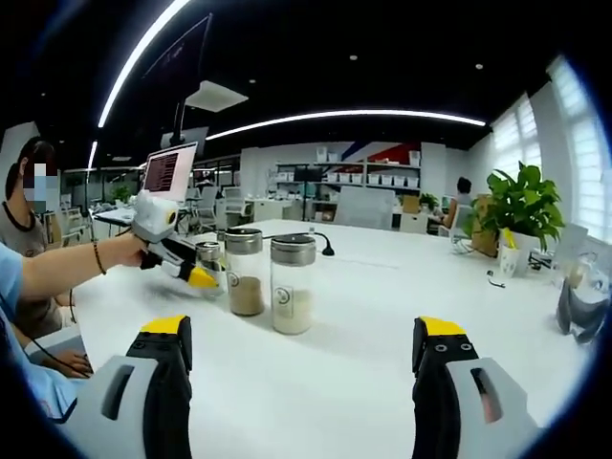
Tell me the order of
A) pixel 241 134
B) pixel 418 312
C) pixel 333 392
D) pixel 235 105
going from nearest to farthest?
1. pixel 333 392
2. pixel 418 312
3. pixel 235 105
4. pixel 241 134

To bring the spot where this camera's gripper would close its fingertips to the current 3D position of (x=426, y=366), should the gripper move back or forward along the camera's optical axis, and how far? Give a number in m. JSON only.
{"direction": "back", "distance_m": 0.070}

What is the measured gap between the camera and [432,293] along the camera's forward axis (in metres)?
0.335

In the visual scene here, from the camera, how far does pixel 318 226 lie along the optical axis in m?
1.106

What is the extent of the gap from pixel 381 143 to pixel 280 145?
282.6cm

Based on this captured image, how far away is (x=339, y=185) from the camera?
522.8 centimetres

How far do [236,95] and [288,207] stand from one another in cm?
239.5

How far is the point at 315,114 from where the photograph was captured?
3416 mm

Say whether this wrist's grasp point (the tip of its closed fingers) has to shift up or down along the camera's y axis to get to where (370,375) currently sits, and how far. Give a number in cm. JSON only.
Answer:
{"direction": "down", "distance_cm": 9.8}

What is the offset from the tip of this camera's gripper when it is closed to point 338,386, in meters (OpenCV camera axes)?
(0.023, 0.099, 0.023)

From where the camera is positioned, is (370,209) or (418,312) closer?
(418,312)

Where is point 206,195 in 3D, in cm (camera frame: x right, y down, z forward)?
(-157.1, -53.1, 294.8)

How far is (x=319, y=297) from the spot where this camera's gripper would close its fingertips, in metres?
0.221

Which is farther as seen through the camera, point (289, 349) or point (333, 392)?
point (289, 349)

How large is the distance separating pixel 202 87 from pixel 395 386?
3.351 m

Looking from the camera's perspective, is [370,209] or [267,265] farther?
[370,209]

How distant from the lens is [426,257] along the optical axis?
0.571 meters

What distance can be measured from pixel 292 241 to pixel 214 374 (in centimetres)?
17.5

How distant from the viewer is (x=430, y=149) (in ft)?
13.282

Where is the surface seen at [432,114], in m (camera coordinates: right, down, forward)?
(2.264, -2.012, 2.592)

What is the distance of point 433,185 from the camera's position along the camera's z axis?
160.96 inches

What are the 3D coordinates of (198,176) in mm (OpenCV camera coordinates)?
(-2876, -1423, 4847)

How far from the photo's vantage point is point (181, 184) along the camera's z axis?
61.0 cm

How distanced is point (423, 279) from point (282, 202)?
3.620 m

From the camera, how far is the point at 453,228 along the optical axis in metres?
1.878

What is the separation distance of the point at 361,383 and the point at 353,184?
5.207 m

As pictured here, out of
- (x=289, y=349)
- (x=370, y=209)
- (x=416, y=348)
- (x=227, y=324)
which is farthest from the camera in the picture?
(x=370, y=209)
